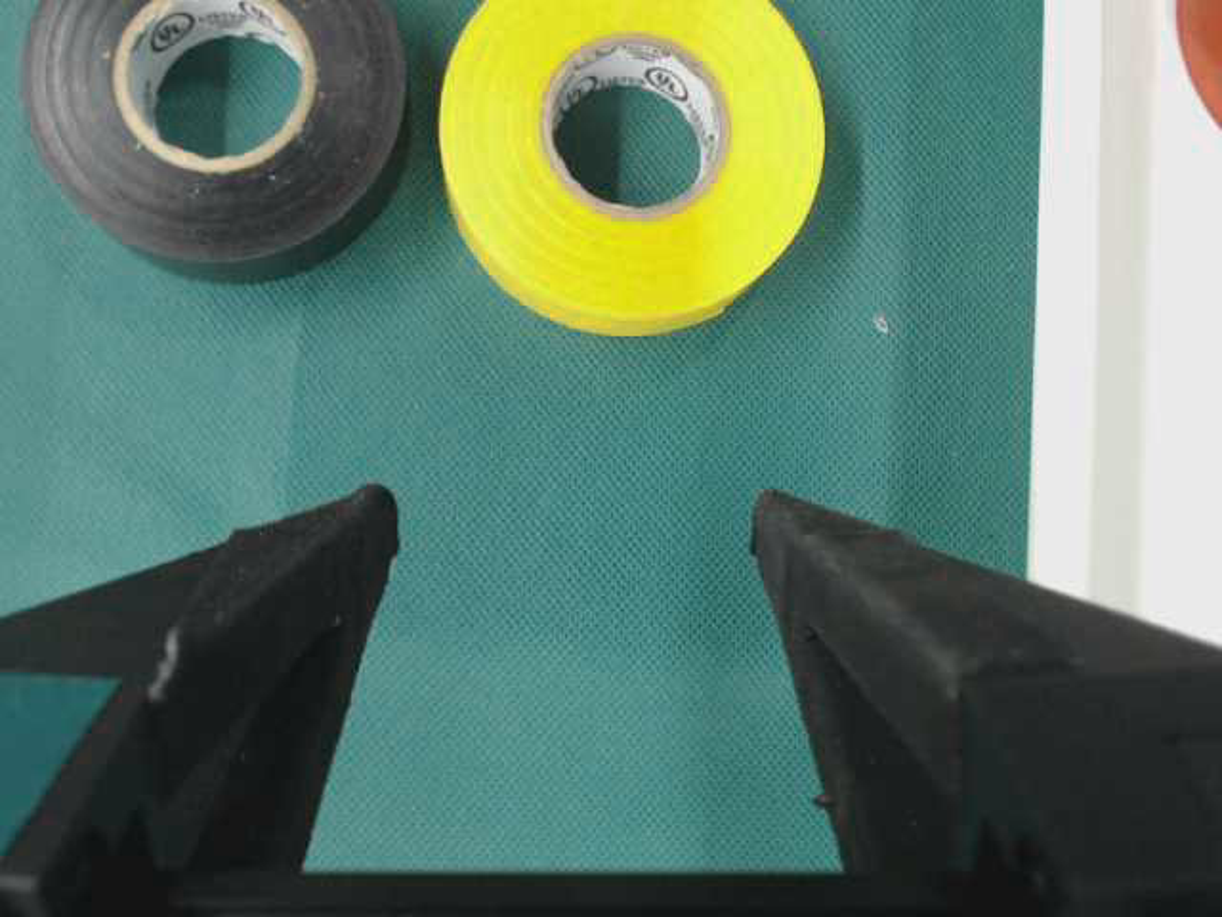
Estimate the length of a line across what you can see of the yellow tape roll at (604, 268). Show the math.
True size ≈ 7.1 cm
Opposite edges: (445, 168), (821, 168)
Apparent size = 821 - 445 = 376 px
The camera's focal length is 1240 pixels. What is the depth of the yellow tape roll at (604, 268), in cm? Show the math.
Distance from the camera = focal length * true size / apparent size = 1240 * 7.1 / 376 = 23.4 cm
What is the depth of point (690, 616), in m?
0.247
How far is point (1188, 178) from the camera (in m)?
0.260
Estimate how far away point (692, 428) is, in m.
0.250
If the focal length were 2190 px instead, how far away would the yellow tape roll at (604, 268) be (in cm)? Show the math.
Distance from the camera = focal length * true size / apparent size = 2190 * 7.1 / 376 = 41.4 cm
